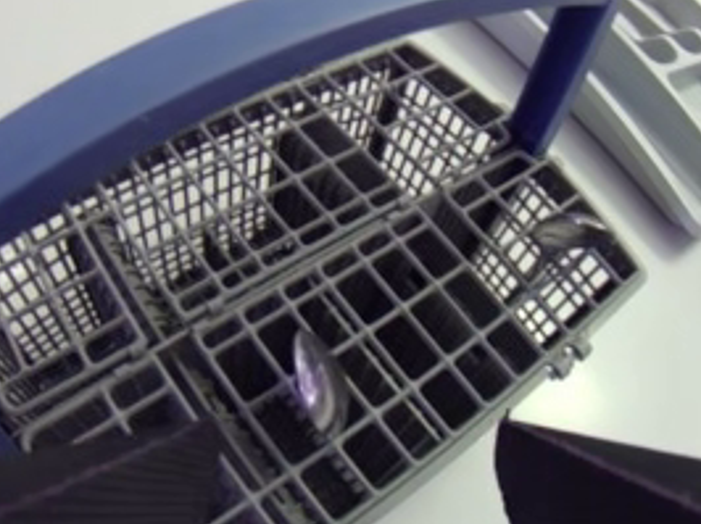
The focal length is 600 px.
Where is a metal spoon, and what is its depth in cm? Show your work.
Position in the image: (307, 385)
Endpoints: (295, 336), (341, 428)
Size in pixels = √((341 − 295)² + (428 − 336)²) = 103 px
Real size ≈ 3.0 cm
Depth = focal length × real size ÷ size in pixels = 600 × 3.0 ÷ 103 = 17.5 cm
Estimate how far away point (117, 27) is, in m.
0.399
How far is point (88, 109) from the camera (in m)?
0.095
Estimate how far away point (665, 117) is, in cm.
42.6
